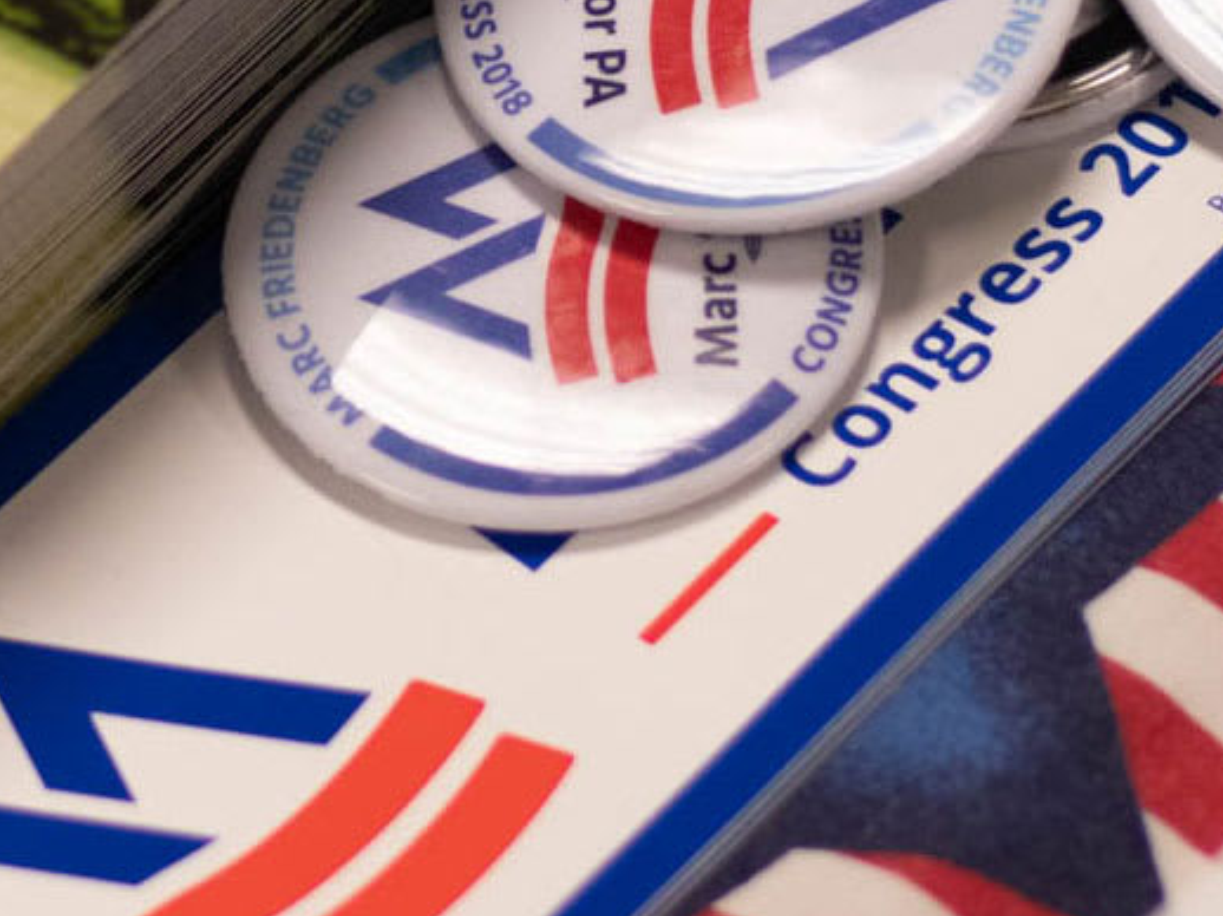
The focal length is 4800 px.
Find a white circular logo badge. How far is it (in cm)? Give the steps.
Position in the image: (518, 315)
Edge pixels: (227, 232), (829, 397)
Apparent span = sqrt((829 - 227)^2 + (397 - 232)^2) = 624 px
Real span: about 5.4 cm
Distance from the camera = focal length * real span / apparent span = 4800 * 5.4 / 624 = 41.5 cm
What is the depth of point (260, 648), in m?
0.406
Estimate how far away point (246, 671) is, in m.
0.405
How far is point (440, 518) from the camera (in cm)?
40.9
